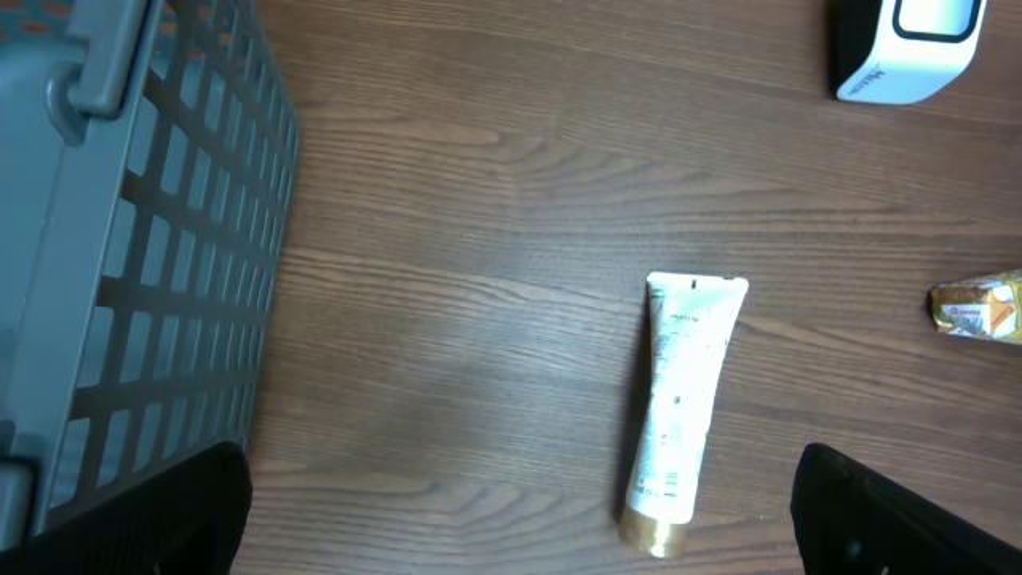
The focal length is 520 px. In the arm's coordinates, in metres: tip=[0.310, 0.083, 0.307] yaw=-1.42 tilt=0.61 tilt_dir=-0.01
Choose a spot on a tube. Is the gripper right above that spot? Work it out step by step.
Tube: pixel (693, 301)
Where the gripper would land: (465, 388)
Error right in the picture ≈ 0.173 m
Error up in the picture ≈ 0.069 m
Picture right, in the arm's axes = (cos(yaw), sin(yaw)) = (cos(-1.42), sin(-1.42)) = (0.150, -0.989)
Picture up, in the arm's axes = (-sin(yaw), cos(yaw)) = (0.989, 0.150)
Move = error right × picture right + error up × picture up = 0.173 × (0.150, -0.989) + 0.069 × (0.989, 0.150) = (0.094, -0.161) m
Target = tip + move = (0.310, 0.083) + (0.094, -0.161) = (0.404, -0.078) m
Distance to move = √(0.094² + (-0.161)²) = 0.186 m
Lined up (within 0.02 m)? 0.186 ≥ 0.02, so no
